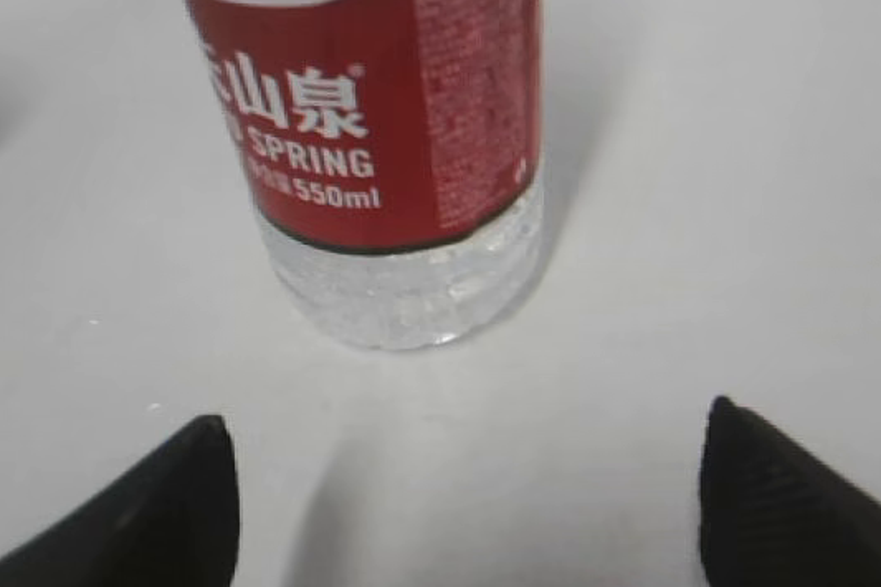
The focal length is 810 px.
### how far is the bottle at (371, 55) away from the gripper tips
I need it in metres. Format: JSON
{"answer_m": 0.063}

